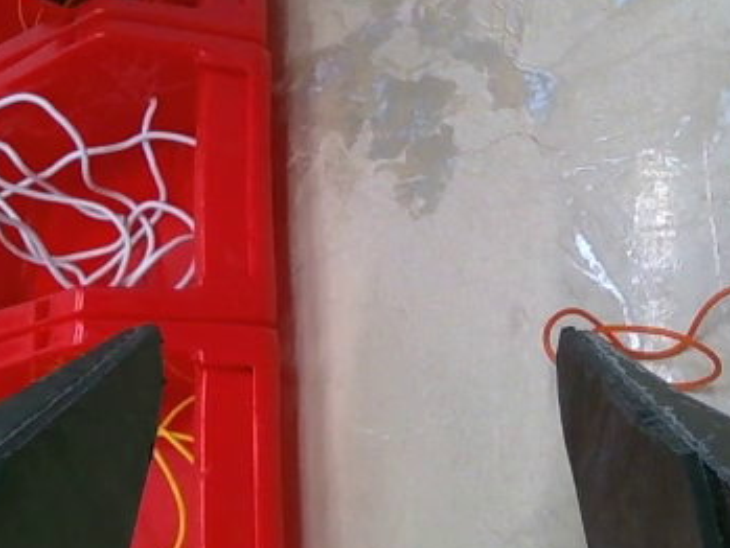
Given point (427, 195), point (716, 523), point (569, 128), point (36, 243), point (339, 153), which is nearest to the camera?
point (716, 523)

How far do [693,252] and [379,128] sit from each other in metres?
0.14

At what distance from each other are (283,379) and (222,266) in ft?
0.18

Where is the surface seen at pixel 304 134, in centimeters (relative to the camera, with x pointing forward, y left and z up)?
(34.8, 2.6, 6.0)

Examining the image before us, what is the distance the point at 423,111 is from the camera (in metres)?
0.32

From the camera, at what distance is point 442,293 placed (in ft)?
0.96

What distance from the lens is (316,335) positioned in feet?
1.04

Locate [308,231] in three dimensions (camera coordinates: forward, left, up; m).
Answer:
(0.333, 0.023, 0.018)

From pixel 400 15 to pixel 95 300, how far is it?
171 mm

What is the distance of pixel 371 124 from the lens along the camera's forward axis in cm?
33.1

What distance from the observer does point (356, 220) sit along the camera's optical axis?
32.2cm

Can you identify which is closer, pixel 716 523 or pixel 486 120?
pixel 716 523

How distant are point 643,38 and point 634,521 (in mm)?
219

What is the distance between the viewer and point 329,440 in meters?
0.30

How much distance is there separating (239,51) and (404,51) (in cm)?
6.8

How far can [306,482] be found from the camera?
0.30m

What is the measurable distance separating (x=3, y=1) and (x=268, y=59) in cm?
19.0

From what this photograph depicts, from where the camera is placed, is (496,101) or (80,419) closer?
(80,419)

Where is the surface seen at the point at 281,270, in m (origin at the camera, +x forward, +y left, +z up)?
(0.335, 0.034, 0.002)

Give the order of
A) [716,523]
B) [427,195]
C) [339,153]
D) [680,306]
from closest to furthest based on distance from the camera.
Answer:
1. [716,523]
2. [680,306]
3. [427,195]
4. [339,153]

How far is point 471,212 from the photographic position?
297mm

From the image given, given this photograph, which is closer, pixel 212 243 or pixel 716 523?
pixel 716 523

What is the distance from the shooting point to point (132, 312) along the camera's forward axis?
0.28 meters
